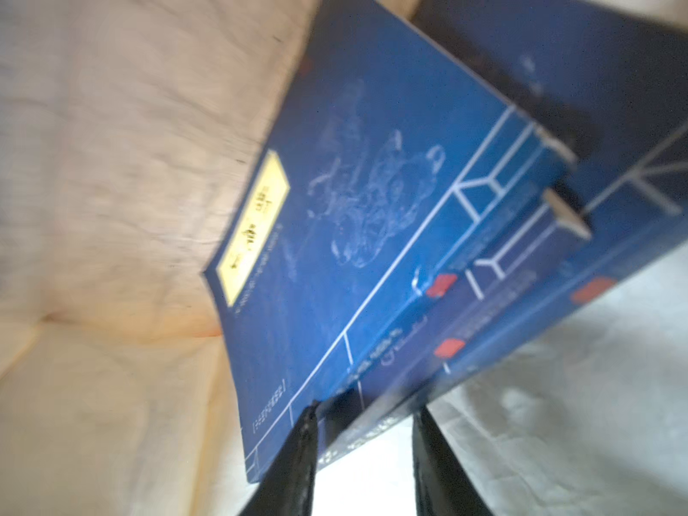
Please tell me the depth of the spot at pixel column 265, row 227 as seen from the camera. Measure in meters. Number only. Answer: 0.154
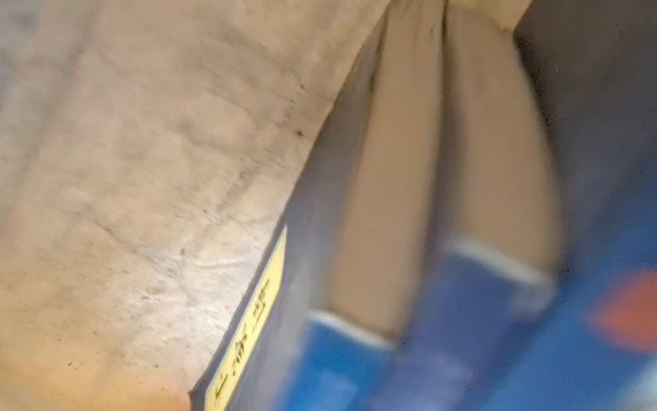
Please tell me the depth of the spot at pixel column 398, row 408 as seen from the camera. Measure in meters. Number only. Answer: 0.063
